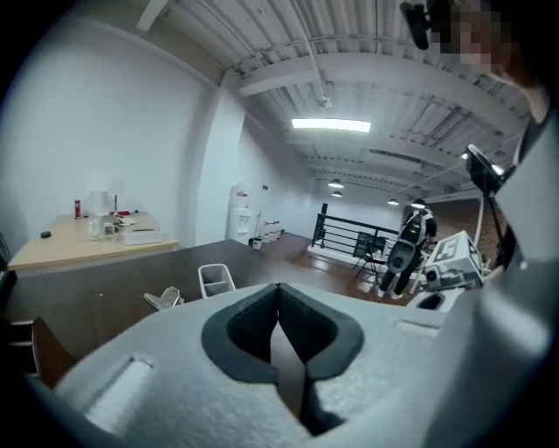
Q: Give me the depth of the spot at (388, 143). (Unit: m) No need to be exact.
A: 2.11m from the camera.
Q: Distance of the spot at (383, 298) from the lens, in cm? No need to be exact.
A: I'd say 149cm.
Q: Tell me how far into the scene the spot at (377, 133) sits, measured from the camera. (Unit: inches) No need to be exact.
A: It's 85in away.
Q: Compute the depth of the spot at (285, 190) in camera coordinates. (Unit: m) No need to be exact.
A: Roughly 4.07m.
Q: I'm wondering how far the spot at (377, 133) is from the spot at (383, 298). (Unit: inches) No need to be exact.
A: Somewhere around 125in.
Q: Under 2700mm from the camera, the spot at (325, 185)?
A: No.
